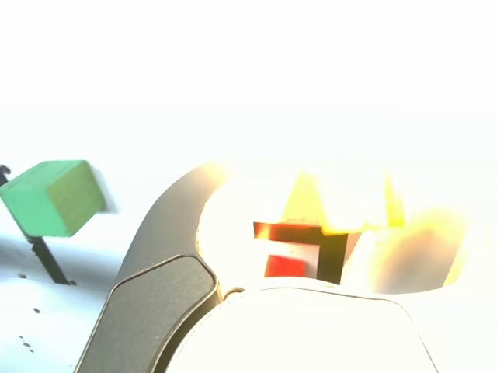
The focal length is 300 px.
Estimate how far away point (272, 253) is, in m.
0.229
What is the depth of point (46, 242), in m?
0.284
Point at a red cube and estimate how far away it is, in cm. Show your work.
Position in the image: (289, 260)
Edges: (266, 266), (306, 266)
Span in pixels = 306 - 266 = 40 px
Physical span ~ 3.0 cm
Depth = focal length * physical span / span in pixels = 300 * 3.0 / 40 = 22.5 cm
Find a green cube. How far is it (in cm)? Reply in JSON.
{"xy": [53, 196], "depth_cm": 19.1}
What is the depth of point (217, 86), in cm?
16.9
